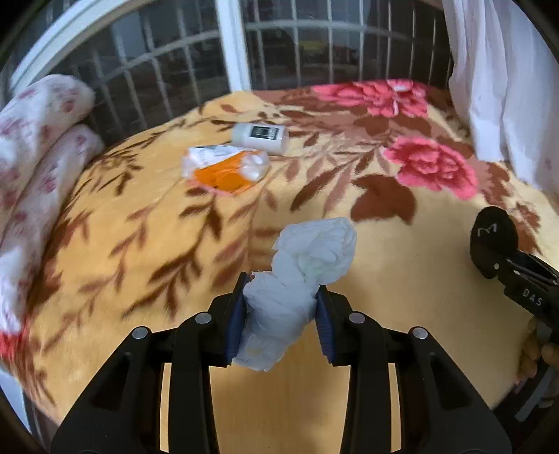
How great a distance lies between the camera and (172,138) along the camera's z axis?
0.388 m

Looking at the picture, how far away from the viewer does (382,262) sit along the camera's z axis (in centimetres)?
19.2

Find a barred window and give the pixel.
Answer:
(167, 70)

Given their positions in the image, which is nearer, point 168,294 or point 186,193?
point 168,294

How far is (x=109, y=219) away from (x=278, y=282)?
11.77 inches

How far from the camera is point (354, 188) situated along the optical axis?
261 mm

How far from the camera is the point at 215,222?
0.234 metres

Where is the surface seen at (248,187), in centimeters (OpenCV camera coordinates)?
(-4.0, -5.0, 26.4)

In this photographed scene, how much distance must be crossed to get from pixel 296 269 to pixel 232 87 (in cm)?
53.5

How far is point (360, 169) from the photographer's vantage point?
280 mm

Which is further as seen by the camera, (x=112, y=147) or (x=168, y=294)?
(x=112, y=147)

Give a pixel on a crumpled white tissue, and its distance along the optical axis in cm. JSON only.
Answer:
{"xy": [307, 265], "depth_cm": 9.3}

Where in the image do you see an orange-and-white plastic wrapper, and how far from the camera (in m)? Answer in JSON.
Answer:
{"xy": [227, 167], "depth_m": 0.235}

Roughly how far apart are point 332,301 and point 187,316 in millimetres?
132

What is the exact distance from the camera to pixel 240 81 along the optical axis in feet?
1.462

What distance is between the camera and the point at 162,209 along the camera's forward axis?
0.248 meters

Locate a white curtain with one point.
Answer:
(499, 80)

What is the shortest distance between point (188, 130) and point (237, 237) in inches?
12.61

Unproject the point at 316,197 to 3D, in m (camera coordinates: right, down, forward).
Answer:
(0.041, -0.036, 0.254)

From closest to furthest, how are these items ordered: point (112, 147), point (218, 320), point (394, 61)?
point (218, 320), point (112, 147), point (394, 61)

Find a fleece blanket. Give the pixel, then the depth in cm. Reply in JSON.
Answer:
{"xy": [401, 251], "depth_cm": 19.9}

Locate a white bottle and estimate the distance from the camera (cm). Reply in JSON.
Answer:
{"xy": [260, 138], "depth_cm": 28.4}

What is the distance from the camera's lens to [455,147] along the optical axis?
32.2 cm
